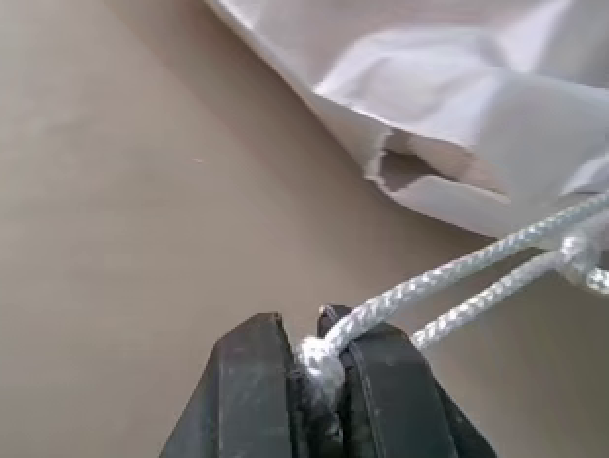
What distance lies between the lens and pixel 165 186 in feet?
0.499

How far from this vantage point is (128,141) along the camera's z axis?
0.158m

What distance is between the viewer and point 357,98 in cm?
16.4

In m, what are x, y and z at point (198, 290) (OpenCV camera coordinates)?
(-0.019, 0.011, 0.136)

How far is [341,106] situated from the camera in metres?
0.166

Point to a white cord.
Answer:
(449, 274)

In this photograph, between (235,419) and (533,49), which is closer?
(235,419)

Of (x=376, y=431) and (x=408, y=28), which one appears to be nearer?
(x=376, y=431)

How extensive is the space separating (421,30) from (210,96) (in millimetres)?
48

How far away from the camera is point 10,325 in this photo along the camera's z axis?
0.116m

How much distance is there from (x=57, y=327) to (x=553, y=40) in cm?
10.4

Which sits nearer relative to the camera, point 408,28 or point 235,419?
point 235,419

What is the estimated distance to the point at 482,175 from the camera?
15.0cm

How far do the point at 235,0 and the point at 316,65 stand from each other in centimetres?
2.6

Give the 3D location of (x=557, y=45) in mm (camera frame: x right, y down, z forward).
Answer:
(46, -34, 151)

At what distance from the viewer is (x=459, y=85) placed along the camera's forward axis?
149 millimetres

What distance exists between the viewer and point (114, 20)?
0.185m
